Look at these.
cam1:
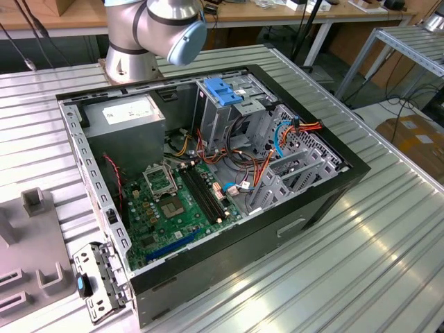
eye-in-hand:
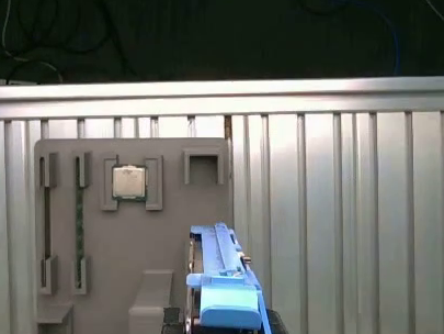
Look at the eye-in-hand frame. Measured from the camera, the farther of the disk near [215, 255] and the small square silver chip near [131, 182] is the small square silver chip.
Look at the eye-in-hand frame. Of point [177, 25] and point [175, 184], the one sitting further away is point [177, 25].
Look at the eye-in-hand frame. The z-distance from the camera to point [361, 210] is 48.7 cm.
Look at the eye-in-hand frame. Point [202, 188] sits 46.7 cm from the camera.
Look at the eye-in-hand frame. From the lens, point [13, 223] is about 46.1 cm away.
